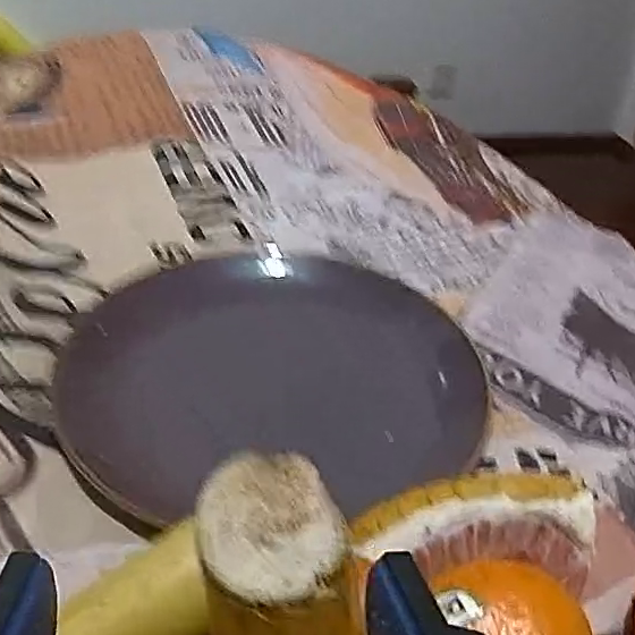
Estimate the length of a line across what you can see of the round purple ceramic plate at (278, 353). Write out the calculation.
True size: about 19.1 cm
Edge pixels: (54, 398), (483, 376)
Size in the image = sqrt((483 - 54)^2 + (398 - 376)^2) = 430 px
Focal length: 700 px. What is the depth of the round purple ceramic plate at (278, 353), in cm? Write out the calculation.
Depth = focal length * true size / size in the image = 700 * 19.1 / 430 = 31.1 cm
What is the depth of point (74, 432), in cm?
27.7
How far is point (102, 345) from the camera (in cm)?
32.8
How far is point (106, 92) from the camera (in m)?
0.539
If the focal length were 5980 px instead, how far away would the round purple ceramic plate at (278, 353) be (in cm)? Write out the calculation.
Depth = focal length * true size / size in the image = 5980 * 19.1 / 430 = 265.6 cm
